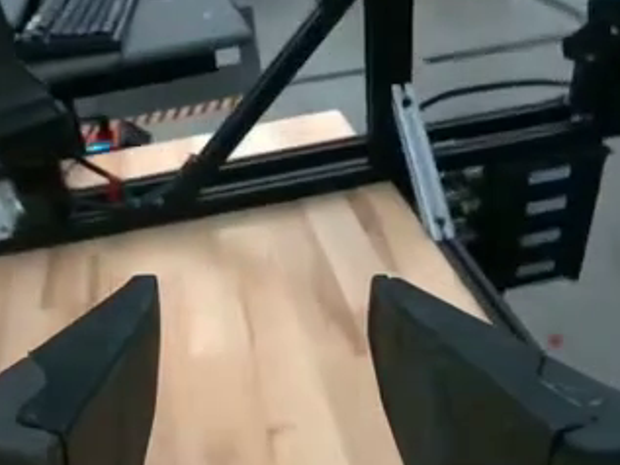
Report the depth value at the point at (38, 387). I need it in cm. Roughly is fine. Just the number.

6

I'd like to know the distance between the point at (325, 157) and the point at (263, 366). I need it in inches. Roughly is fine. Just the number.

11

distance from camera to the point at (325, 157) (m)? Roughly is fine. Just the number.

0.70

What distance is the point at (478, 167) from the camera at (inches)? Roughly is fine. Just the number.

28

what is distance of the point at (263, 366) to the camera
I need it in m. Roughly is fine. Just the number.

0.49

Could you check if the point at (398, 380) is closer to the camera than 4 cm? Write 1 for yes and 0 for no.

0

